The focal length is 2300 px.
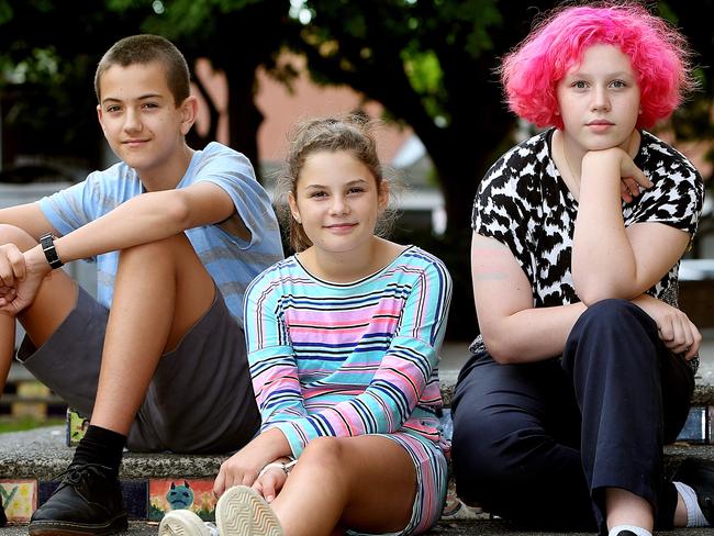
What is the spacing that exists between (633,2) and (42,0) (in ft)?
36.8

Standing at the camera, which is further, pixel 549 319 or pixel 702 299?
pixel 702 299

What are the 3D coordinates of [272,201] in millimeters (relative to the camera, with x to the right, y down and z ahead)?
(-254, -201, 6953)

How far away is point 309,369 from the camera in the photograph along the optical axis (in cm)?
579

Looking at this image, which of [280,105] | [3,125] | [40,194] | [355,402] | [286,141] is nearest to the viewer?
[355,402]

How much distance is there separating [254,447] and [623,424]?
84 cm

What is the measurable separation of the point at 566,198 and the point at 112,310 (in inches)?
48.0

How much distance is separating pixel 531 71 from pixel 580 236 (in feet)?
2.27

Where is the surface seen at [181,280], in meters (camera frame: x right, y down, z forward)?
(-0.47, 0.03, 6.12)

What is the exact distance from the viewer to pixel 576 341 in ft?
17.2

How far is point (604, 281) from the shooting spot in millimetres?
5406

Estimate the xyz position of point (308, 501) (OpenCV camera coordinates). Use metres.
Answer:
(-0.10, 0.48, 4.75)

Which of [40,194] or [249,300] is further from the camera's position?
[40,194]

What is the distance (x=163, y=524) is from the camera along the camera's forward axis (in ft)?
15.4

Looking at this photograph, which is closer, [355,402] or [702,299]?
[355,402]

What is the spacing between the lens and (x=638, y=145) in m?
6.04

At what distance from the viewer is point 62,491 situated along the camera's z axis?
5578 millimetres

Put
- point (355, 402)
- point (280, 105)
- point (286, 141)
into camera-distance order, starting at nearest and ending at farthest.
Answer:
point (355, 402) < point (286, 141) < point (280, 105)

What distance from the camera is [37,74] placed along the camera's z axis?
22.6 m

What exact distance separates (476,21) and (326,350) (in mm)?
9313

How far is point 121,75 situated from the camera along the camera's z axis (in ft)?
21.6

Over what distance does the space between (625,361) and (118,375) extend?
1.41 m

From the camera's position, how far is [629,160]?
5.73 m
